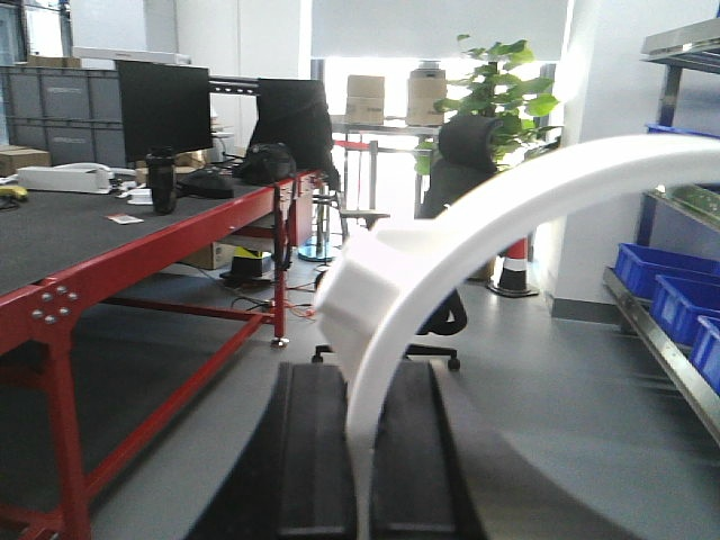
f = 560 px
Input: I need to know: is pixel x=600, y=378 nearer the camera than pixel x=188, y=198 is? Return a boolean.
Output: false
Input: How far does pixel x=567, y=295 lie from the point of view of this shot? A rough figure will do.
Output: 2.9 meters
Input: Which one is closer to the lens, pixel x=204, y=452 or pixel x=637, y=258, in this image?
Output: pixel x=204, y=452
Input: Find the depth of pixel x=167, y=457. A rough figure will do.
Output: 1.8 meters
Input: What's the straight distance from pixel x=188, y=198 over to pixel x=600, y=378? A rough figure will do.
Output: 1.8 meters
Input: how far pixel x=167, y=457 from pixel x=567, y=295
A rough figure will do.
Output: 2.0 meters
Input: how about pixel x=349, y=477, is it farther than 0.16 meters from the camera
Return a boolean.
Output: false
